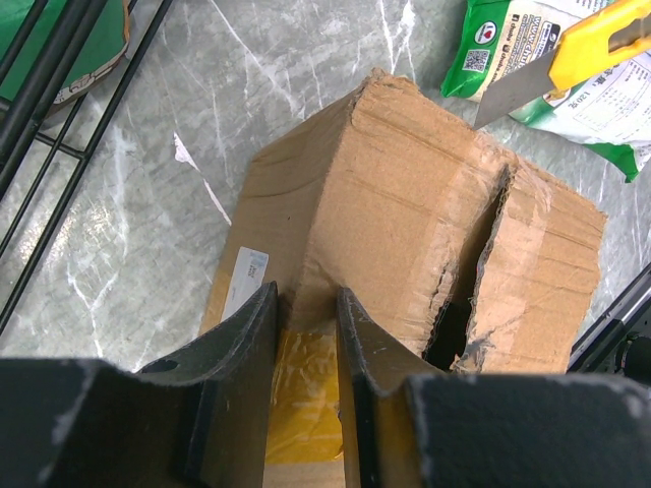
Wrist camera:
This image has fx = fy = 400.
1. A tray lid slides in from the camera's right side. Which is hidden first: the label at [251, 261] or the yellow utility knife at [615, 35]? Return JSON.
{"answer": "the yellow utility knife"}
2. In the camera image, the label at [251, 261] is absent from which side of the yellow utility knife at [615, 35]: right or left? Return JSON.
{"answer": "right"}
